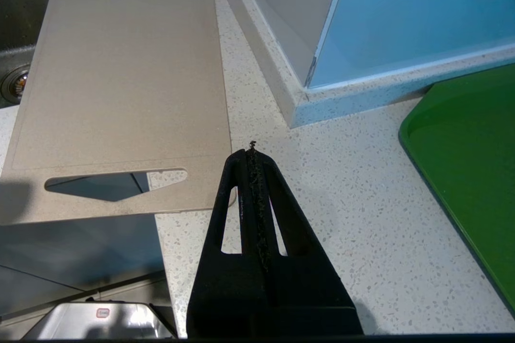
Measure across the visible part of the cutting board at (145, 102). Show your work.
Real size ≈ 25.9 cm
Opposite edges: (18, 112), (224, 96)
Size in the image = √((224 − 18)² + (112 − 96)²) = 207 px
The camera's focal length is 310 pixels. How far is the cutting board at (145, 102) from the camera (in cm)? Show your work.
Depth = focal length × real size ÷ size in the image = 310 × 25.9 ÷ 207 = 38.8 cm
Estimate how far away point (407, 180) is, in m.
0.333
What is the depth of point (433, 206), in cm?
31.9
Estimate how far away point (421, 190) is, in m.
0.327
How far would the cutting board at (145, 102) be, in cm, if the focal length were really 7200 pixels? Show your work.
Depth = focal length × real size ÷ size in the image = 7200 × 25.9 ÷ 207 = 900.9 cm
